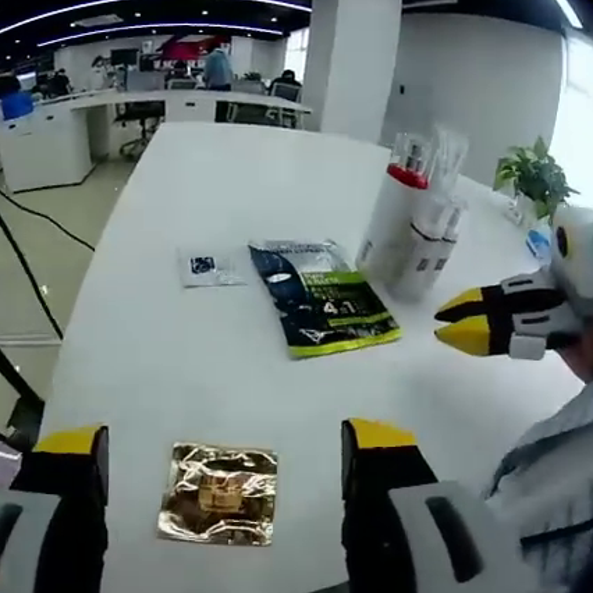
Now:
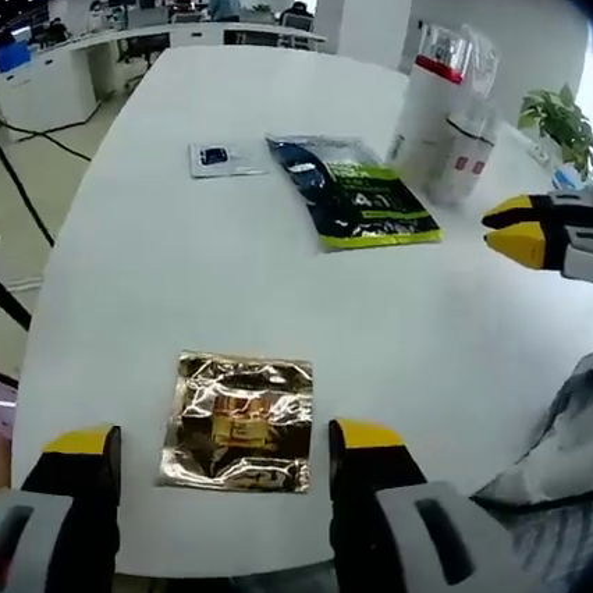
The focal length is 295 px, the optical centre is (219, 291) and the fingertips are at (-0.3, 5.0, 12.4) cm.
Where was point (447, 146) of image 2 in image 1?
[410, 251]
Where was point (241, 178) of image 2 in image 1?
[225, 289]
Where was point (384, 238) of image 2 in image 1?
[348, 343]
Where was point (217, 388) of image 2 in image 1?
[202, 469]
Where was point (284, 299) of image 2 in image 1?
[257, 402]
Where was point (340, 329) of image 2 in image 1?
[301, 424]
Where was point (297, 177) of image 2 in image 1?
[273, 288]
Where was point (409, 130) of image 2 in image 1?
[377, 236]
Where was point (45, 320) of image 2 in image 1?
[61, 406]
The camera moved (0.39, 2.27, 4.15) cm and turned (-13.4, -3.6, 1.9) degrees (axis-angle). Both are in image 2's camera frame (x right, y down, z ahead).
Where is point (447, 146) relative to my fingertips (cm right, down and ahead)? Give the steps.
Match in image 1: (410, 251)
Lens distortion: too large to triangulate
Depth by eye ≈ 17.1 cm
Right of the camera ≈ 19.4 cm
Down from the camera ≈ -12.4 cm
Offset = (right, down, depth) - fingertips = (19.4, -12.4, 17.1) - (-0.3, 5.0, 12.4) = (19.7, -17.4, 4.7) cm
Between the fingers? no
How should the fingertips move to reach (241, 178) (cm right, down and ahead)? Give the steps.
Match in image 1: (225, 289)
Lens distortion: too large to triangulate
Depth by eye ≈ 21.1 cm
Right of the camera ≈ 1.7 cm
Down from the camera ≈ -8.6 cm
Offset = (right, down, depth) - fingertips = (1.7, -8.6, 21.1) - (-0.3, 5.0, 12.4) = (2.0, -13.6, 8.7) cm
Between the fingers? no
